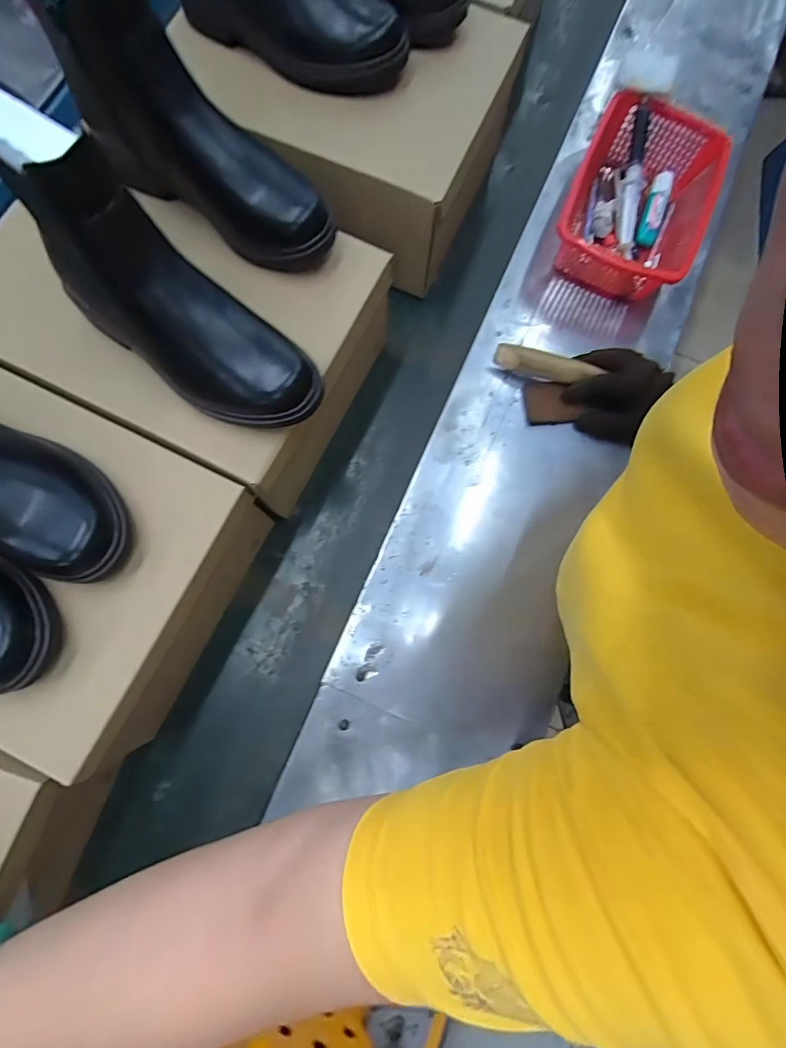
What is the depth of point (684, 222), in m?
0.48
